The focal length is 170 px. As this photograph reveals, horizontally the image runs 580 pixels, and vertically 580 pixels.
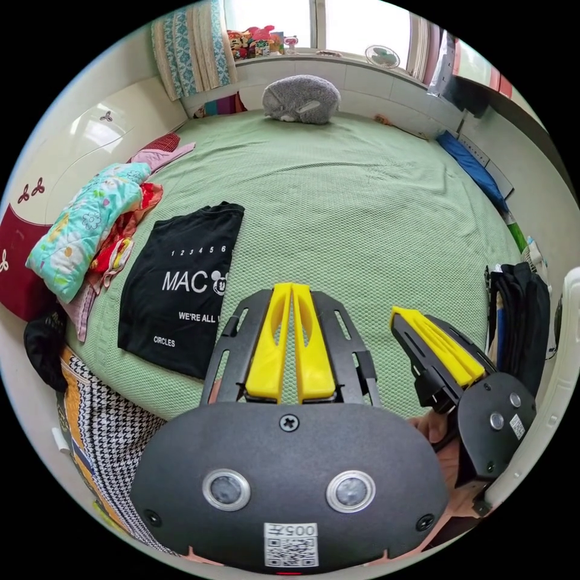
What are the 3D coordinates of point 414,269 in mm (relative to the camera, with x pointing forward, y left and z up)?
(325, -271, 57)

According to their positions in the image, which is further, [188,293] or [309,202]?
[309,202]

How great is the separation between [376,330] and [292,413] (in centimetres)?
29.0

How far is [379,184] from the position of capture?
0.423 meters

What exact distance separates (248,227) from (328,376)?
38.6cm

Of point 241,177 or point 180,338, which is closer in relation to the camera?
point 180,338

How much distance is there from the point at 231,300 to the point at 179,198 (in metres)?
0.462

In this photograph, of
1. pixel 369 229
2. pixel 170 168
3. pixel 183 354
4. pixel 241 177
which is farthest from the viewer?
pixel 170 168

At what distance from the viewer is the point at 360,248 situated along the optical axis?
13.82 inches

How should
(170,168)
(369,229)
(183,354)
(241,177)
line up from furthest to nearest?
(170,168), (241,177), (369,229), (183,354)

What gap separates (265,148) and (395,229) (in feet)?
1.946

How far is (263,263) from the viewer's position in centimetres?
34.8

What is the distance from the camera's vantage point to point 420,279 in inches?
12.50

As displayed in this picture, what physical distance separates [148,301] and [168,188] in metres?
0.510

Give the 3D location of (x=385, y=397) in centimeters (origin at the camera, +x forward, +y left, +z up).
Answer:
(25.2, -16.5, -18.5)

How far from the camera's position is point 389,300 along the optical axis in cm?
30.9

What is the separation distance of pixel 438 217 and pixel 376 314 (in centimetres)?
39.7

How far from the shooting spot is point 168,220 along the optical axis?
1.273 ft

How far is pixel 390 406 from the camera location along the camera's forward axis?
0.246 m

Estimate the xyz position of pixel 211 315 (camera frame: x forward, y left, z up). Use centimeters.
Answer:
(30.5, 15.9, -3.9)

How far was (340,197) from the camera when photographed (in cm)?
40.3

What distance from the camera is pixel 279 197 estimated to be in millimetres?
410
